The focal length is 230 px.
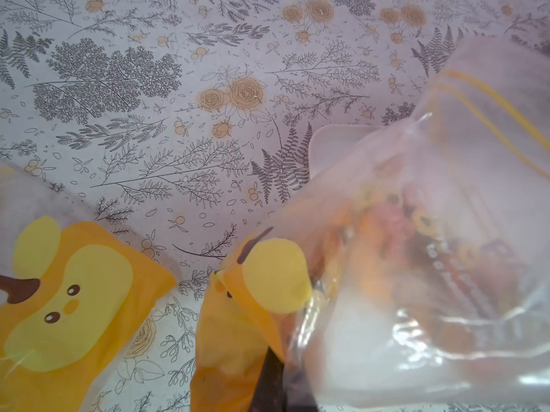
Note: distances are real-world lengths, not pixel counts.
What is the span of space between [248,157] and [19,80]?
0.852 ft

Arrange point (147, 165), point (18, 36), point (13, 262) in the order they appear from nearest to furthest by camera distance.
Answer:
1. point (13, 262)
2. point (147, 165)
3. point (18, 36)

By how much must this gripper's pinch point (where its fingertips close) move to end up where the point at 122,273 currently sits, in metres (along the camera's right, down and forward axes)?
(-0.124, -0.003, 0.093)

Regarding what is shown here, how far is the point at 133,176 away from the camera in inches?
9.69

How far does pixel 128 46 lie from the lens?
29.1cm

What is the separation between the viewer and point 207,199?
9.63 inches

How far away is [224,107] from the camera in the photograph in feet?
0.909

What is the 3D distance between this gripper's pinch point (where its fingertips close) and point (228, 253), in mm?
146

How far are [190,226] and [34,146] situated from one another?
17.8 centimetres

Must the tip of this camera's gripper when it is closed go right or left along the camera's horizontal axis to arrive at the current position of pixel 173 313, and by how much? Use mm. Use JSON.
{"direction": "left", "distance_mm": 97}

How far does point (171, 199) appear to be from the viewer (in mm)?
242

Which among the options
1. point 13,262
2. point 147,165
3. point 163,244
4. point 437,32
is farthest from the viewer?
point 437,32

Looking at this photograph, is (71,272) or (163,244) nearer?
(71,272)

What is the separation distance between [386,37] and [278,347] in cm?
40.2

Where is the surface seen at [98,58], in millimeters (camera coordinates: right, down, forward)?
(-204, -161, 283)

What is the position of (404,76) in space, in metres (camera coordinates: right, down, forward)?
(0.176, -0.165, 0.312)

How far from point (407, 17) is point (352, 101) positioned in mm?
178

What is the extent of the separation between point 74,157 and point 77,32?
0.155 metres

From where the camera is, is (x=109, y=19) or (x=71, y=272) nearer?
(x=71, y=272)

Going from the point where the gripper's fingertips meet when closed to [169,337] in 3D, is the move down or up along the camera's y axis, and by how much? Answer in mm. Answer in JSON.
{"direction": "down", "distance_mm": 56}

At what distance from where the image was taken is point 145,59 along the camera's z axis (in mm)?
287

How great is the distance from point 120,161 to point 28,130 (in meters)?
0.098

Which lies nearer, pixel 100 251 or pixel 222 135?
pixel 100 251

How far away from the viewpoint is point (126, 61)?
28.5cm

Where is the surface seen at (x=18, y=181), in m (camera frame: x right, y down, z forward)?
(-0.250, -0.023, 0.237)

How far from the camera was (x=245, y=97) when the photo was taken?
11.14 inches

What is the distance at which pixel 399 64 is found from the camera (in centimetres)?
31.7
